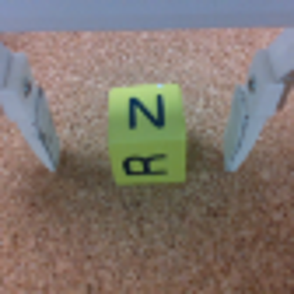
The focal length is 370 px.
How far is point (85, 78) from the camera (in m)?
0.217
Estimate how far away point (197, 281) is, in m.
0.146
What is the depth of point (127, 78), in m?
0.215
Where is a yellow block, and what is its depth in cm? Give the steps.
Pixel: (148, 134)
Endpoints: (110, 134), (183, 134)
Apparent size = 183 - 110 = 73 px
Physical size ~ 3.1 cm
Depth = focal length * physical size / apparent size = 370 * 3.1 / 73 = 15.7 cm
